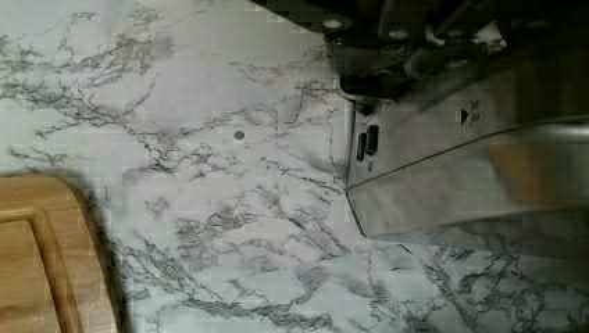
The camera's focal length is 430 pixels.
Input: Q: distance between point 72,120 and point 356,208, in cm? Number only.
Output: 17.2
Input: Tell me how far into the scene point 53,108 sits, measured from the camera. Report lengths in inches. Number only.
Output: 9.8
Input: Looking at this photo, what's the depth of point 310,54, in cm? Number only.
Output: 28.7
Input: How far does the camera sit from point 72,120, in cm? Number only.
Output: 25.1
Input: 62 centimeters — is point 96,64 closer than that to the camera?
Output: Yes
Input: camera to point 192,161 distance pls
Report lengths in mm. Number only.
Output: 260
